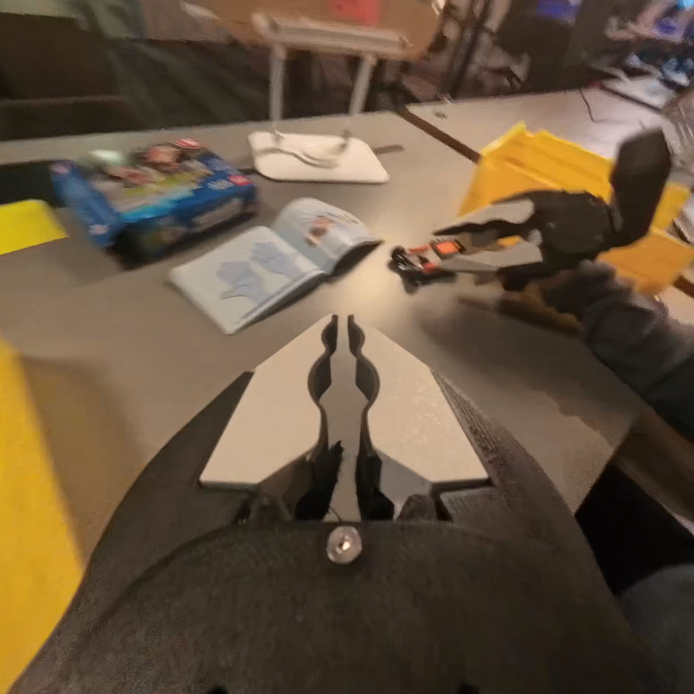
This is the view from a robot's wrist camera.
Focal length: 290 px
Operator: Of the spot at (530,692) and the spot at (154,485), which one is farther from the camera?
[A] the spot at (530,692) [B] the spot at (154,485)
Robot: B
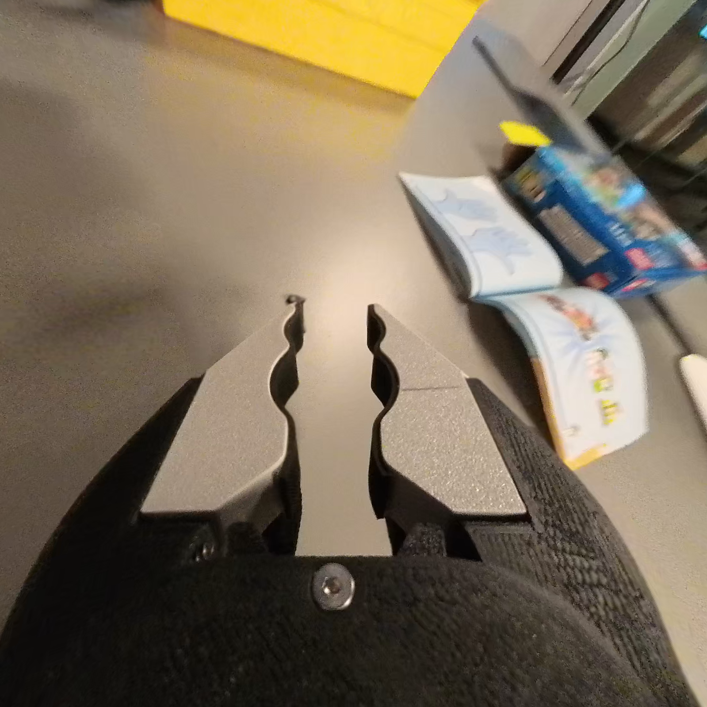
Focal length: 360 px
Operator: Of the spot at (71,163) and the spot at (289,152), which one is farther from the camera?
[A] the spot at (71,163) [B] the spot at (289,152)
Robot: B
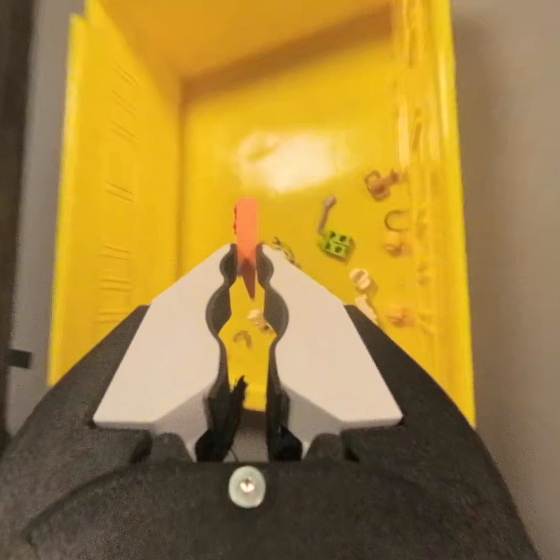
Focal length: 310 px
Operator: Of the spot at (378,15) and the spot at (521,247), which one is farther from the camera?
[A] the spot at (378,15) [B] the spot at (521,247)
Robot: A
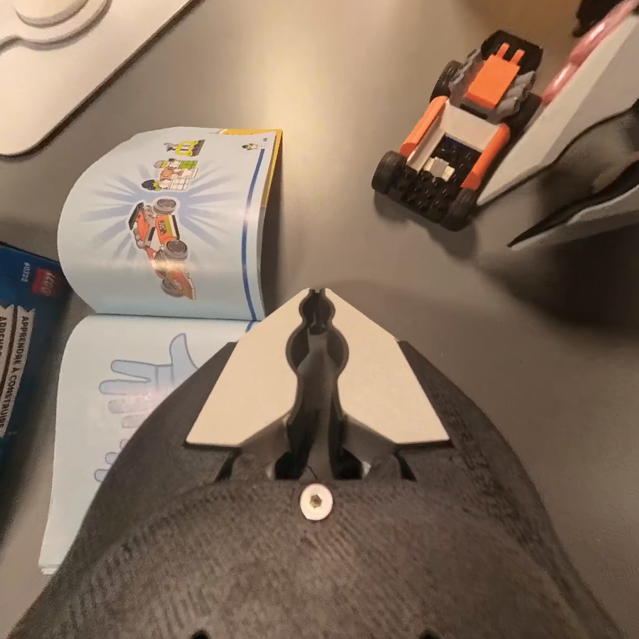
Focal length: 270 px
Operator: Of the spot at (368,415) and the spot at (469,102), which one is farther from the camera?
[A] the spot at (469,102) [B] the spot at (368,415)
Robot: A
